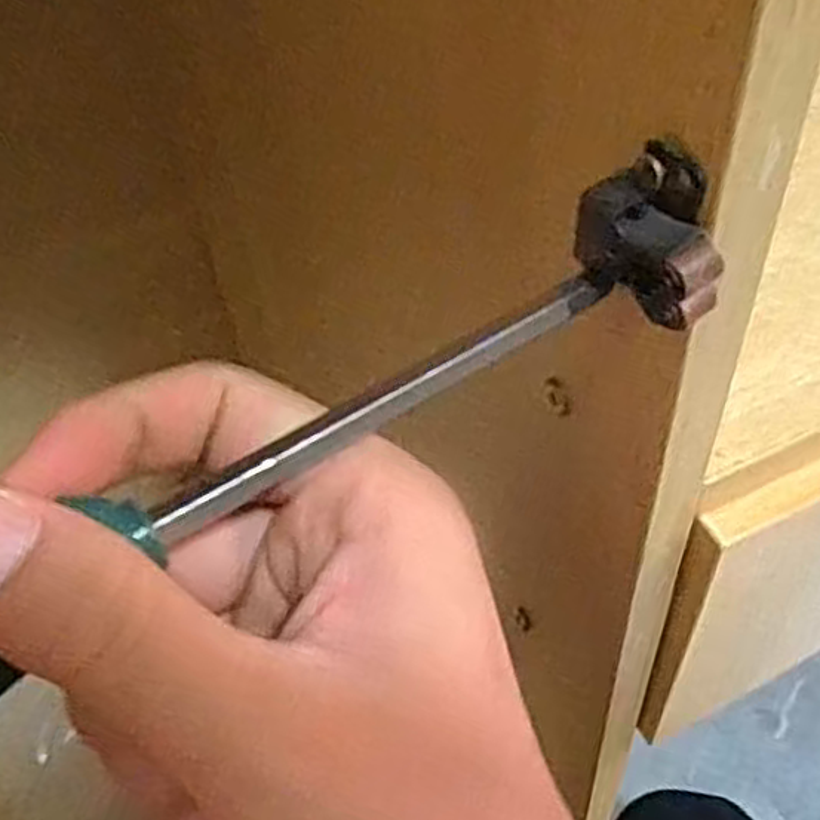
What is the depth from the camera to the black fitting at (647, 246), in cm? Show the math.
Edges: (664, 137), (665, 329)
Real size parallel to the image plane ≈ 3.4 cm
Size in pixels = √((665 − 664)² + (329 − 137)²) = 192 px
Focal length ≈ 990 px
Depth = focal length × real size / size in pixels = 990 × 3.4 / 192 = 17.5 cm
